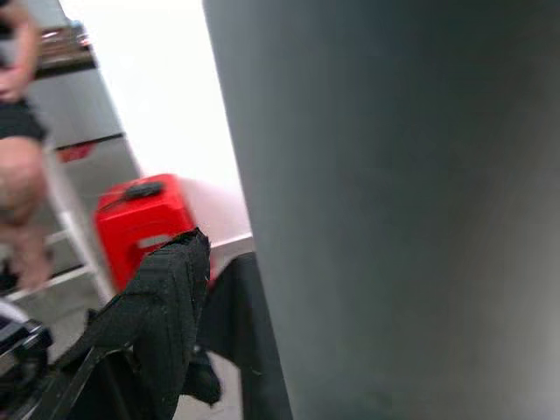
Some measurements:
What depth would a depth sensor at the camera report for the surface at (517, 111) (centimetres)? Round it. Number only.
3
How much is the distance from the surface at (103, 217) to the surface at (37, 181) (centimetres)? Round it. Number only.
19
Say which is more distant from the camera: the surface at (103, 217) or the surface at (425, 85).
surface at (103, 217)
Distance from camera to the surface at (290, 60): does it exceed 2 cm? Return a boolean.
True
distance from camera to the surface at (143, 339) (centimetres)? Round it. Number only.
6
Estimate, in the real 3D scene, the distance from the surface at (290, 60) to the surface at (517, 111). I need it in centimetres. Round it. Number only.
2
distance the surface at (99, 40) and the surface at (143, 339)
I need it in centimetres. Round it. Number only.
125
